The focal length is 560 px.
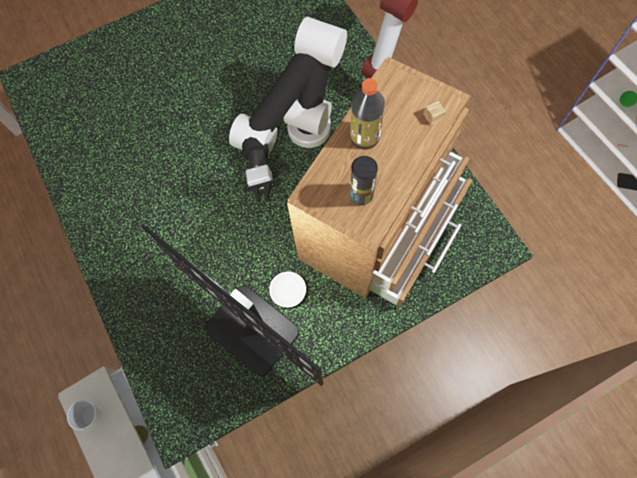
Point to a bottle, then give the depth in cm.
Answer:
(366, 115), 113.8 cm

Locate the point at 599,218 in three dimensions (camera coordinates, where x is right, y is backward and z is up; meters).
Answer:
(1.299, -2.571, 0.094)

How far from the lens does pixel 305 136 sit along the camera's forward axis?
1702mm

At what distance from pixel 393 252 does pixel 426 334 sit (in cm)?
103.6

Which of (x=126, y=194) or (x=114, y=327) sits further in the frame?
(x=126, y=194)

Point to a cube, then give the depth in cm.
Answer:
(434, 112), 125.6 cm

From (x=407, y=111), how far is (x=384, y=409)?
1423 millimetres

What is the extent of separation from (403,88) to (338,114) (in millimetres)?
467

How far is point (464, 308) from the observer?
2.442 metres

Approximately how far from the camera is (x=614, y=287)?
245.6 centimetres

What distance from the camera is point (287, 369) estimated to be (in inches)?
58.85

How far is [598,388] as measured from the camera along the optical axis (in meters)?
1.060

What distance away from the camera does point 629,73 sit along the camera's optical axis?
219.0 centimetres

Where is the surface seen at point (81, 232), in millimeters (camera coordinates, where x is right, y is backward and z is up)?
(-704, -1650, 20)

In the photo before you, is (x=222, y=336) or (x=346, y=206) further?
(x=222, y=336)

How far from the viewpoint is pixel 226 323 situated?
5.027 feet

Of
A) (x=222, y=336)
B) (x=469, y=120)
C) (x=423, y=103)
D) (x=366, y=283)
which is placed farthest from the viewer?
(x=469, y=120)

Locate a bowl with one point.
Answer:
[287, 289]

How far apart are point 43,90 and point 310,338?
1.207 metres

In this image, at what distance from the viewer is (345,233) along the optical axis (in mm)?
1197

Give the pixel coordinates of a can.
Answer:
(363, 180)
